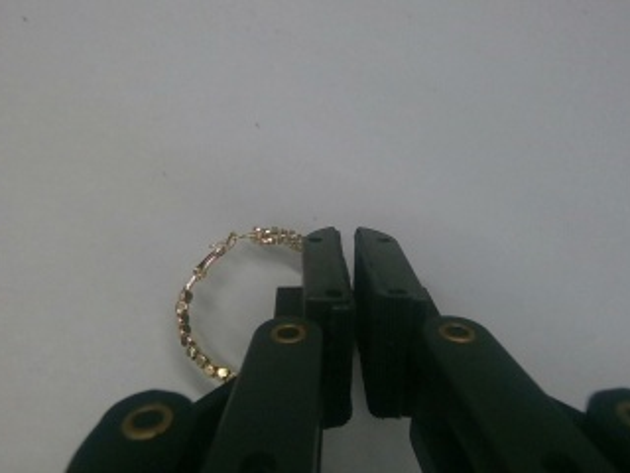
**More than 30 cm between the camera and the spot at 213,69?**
no

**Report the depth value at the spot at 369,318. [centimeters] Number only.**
7.7

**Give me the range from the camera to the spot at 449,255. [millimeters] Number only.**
126

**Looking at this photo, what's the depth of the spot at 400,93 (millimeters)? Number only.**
161

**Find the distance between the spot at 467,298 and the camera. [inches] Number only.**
4.7

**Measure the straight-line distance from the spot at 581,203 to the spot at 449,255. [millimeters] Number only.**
51

